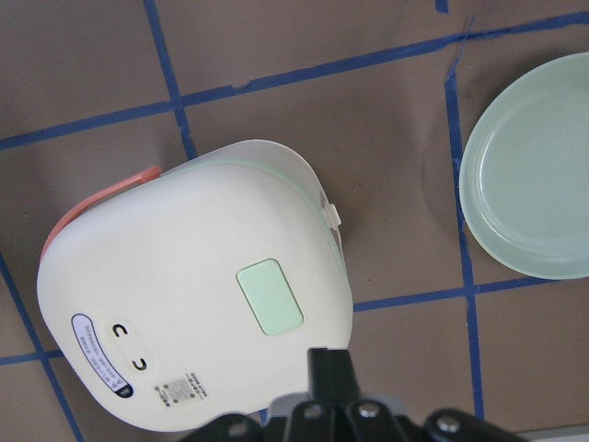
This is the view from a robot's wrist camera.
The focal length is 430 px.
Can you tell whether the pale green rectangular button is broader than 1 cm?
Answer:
Yes
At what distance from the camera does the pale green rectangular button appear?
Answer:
24.0 cm
